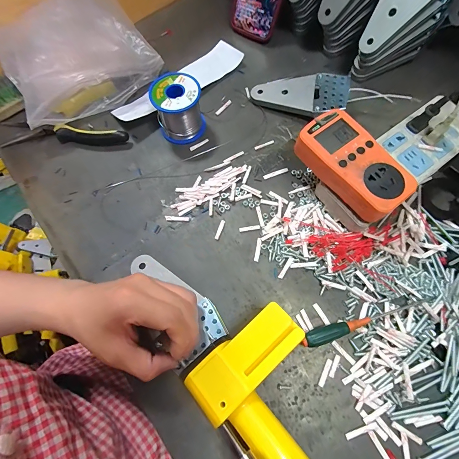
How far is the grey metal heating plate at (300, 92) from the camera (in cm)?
40.2
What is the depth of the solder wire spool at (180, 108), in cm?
37.8
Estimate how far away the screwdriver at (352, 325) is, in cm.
29.4
